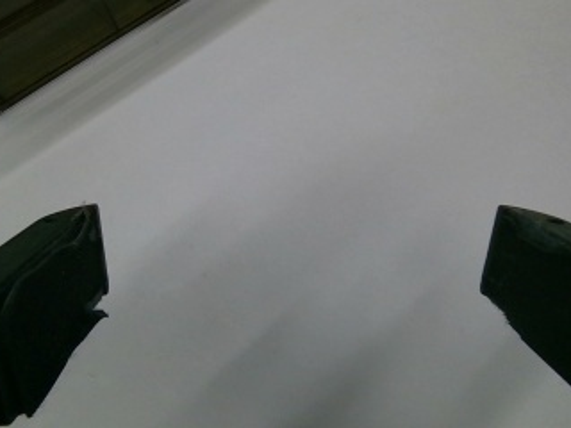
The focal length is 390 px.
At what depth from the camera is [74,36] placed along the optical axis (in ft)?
0.652

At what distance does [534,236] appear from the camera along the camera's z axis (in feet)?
0.254

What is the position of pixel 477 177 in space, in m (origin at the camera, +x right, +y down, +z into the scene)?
(0.078, -0.015, 0.162)

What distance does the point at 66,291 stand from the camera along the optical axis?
0.072m

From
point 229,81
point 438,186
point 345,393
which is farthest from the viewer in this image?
point 229,81

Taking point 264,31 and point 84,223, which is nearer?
point 84,223

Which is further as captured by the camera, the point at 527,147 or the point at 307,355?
the point at 527,147

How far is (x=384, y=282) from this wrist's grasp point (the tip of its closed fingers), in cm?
4.8

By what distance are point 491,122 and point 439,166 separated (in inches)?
1.34

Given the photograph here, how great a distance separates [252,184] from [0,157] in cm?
12.9

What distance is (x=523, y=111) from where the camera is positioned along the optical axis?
175mm

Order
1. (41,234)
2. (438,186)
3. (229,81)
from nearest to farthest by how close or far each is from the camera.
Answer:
1. (41,234)
2. (438,186)
3. (229,81)

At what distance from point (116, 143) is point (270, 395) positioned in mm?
133

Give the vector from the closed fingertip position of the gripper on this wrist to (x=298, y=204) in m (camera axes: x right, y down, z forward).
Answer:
(0.002, -0.012, 0.047)

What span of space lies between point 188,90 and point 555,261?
6.79 inches

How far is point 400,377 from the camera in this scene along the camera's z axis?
0.426 feet

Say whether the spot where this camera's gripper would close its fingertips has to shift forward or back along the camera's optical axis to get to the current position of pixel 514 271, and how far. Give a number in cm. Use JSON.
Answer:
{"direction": "back", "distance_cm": 3.1}

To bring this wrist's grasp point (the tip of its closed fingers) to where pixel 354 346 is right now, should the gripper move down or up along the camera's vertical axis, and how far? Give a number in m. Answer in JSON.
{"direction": "down", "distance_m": 0.038}

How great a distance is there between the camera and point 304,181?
166mm

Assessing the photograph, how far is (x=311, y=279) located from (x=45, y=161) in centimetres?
13.9

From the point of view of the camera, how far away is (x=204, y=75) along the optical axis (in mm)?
199

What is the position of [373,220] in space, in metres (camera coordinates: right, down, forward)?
(0.035, 0.002, 0.156)

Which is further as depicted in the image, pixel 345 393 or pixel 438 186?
pixel 438 186

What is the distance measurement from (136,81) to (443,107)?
0.153m

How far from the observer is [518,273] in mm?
82

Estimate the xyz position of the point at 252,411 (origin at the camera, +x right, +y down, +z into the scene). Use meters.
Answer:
(-0.011, 0.065, 0.127)

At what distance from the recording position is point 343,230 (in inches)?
6.09
